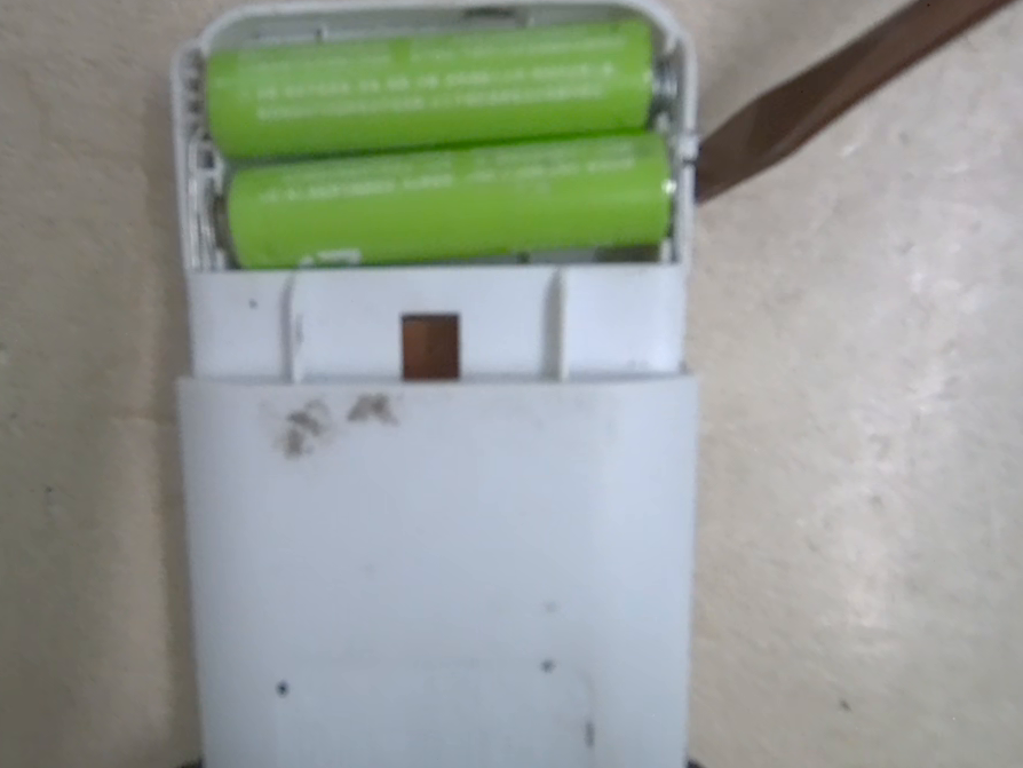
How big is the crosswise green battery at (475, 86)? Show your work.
Actual span ≈ 4.4 cm
Edge pixels: (206, 106), (654, 74)
Span in pixels = √((654 − 206)² + (106 − 74)²) = 449 px
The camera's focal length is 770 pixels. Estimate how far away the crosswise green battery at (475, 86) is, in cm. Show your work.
Depth = focal length × actual span / span in pixels = 770 × 4.4 / 449 = 7.5 cm
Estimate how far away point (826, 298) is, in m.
0.09
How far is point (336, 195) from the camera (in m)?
0.08
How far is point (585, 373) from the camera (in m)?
0.07
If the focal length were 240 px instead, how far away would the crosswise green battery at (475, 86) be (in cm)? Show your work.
Depth = focal length × actual span / span in pixels = 240 × 4.4 / 449 = 2.4 cm
